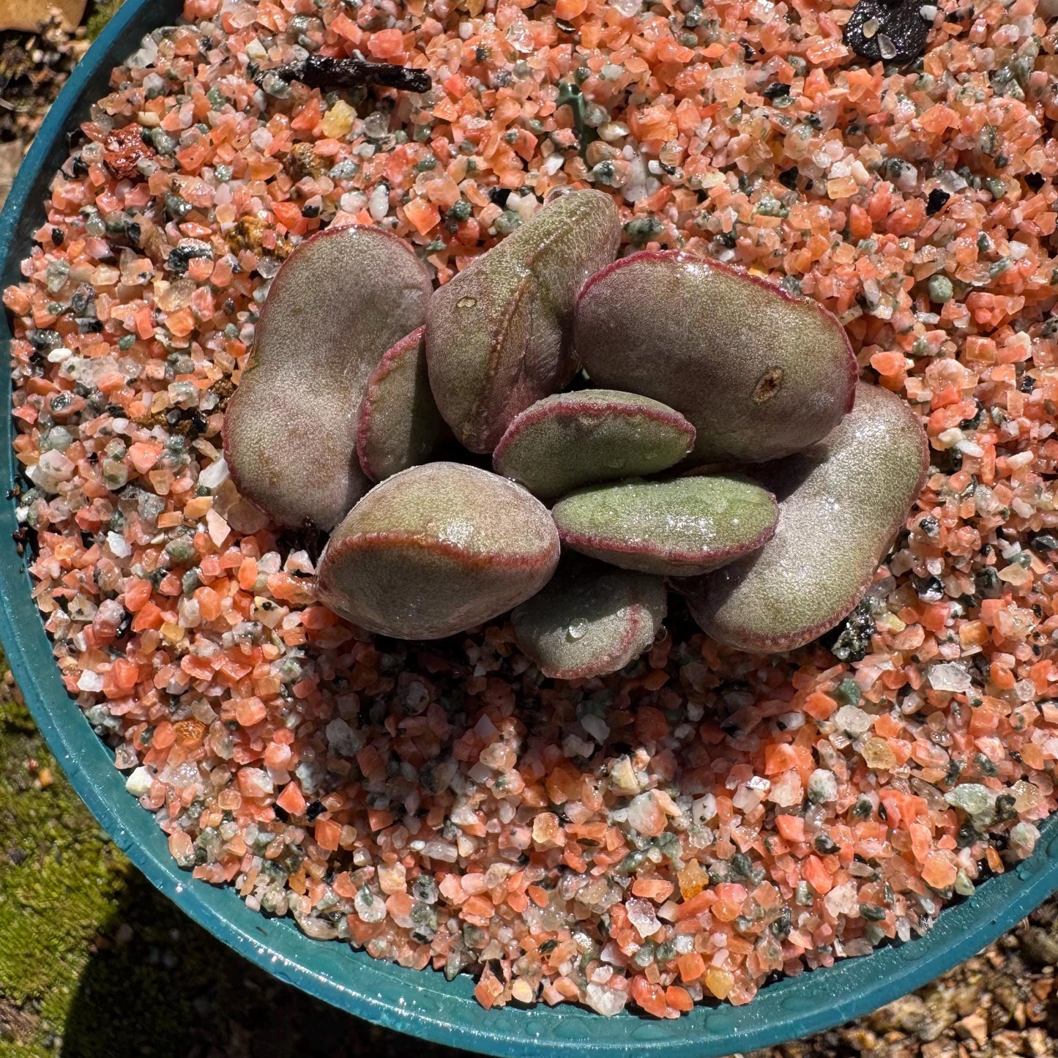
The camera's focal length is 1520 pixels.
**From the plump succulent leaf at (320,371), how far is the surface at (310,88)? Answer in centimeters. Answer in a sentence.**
Measured point to point, the plump succulent leaf at (320,371) and the surface at (310,88) are 3.7 cm apart.

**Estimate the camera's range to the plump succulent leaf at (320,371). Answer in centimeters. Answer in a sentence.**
The image puts the plump succulent leaf at (320,371) at a depth of 15.4 cm.

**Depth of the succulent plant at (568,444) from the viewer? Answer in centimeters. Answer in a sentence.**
The distance from the camera to the succulent plant at (568,444) is 14.0 cm.

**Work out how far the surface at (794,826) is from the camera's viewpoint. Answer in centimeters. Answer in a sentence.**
Measured from the camera, the surface at (794,826) is 16.0 cm away.

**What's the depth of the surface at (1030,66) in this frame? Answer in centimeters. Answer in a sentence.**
The z-distance from the camera to the surface at (1030,66) is 16.4 cm.

